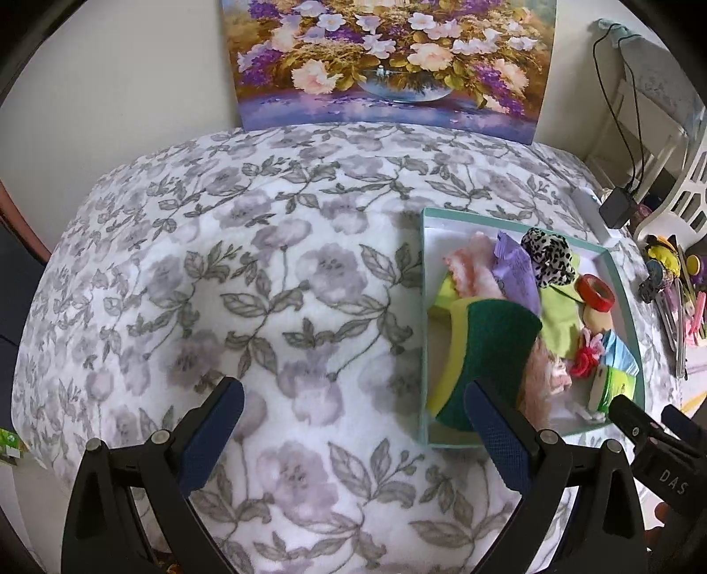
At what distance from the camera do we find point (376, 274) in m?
0.27

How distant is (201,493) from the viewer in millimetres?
170

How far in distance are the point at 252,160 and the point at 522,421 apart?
459mm

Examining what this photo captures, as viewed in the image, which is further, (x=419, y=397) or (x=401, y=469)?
(x=419, y=397)

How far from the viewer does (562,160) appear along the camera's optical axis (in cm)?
39.9

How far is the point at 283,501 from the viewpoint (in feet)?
0.57

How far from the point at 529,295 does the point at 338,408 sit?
0.19 m

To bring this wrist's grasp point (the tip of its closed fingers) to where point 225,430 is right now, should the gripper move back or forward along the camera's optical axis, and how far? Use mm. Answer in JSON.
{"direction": "back", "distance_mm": 44}

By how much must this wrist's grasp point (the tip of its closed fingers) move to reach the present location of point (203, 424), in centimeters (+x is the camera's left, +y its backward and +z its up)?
(4.9, 5.7, -0.5)

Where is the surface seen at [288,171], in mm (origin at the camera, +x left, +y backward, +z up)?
(92, -349, 189)

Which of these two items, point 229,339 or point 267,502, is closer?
point 267,502

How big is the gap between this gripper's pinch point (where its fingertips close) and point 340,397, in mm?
95

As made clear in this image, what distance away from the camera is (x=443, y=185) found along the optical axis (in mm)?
331

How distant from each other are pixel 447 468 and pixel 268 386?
0.548 ft

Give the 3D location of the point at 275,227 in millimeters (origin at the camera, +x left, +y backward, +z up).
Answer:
(90, -301, 89)

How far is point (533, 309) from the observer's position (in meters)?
0.19

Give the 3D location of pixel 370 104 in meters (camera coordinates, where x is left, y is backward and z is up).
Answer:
(-0.032, -0.391, 0.357)

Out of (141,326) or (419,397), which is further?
(141,326)

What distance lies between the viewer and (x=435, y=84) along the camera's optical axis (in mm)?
345

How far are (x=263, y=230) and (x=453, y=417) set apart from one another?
27.5cm

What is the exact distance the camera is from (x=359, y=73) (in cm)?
34.2

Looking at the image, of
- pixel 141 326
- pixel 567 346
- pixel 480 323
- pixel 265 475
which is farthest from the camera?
pixel 141 326

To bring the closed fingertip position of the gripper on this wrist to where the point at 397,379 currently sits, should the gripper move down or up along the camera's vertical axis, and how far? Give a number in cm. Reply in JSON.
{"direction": "down", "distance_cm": 3.0}

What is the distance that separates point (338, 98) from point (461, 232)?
1.099 feet

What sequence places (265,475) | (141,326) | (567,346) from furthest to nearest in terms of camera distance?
(141,326) → (567,346) → (265,475)

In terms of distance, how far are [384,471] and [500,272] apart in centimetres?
19.1

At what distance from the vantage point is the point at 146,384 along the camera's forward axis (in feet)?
0.71
